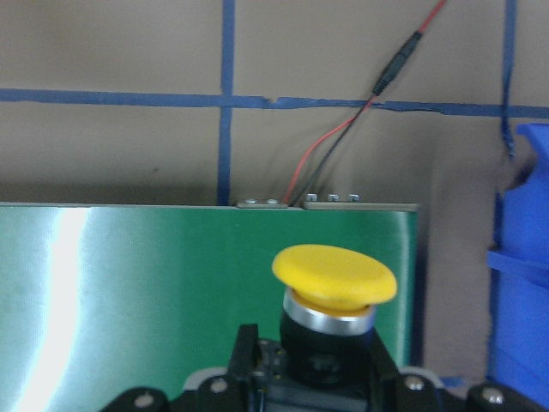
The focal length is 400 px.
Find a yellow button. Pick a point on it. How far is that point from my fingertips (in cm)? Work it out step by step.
Where the fingertips would meet: pixel (305, 349), depth ≈ 16.0 cm
Yellow button: pixel (338, 279), depth ≈ 13.4 cm
Forward = object depth - fingertip depth = 13.4 - 16.0 = -2.6 cm
Right of the fingertips ≈ 0.9 cm
Down from the fingertips ≈ -3.3 cm
Straight-line distance = √(forward² + right² + down²) = √((-2.6)² + 0.9² + (-3.3)²) = 4.3 cm
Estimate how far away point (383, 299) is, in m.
0.135
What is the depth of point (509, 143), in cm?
34.0
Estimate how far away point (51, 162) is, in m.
0.320
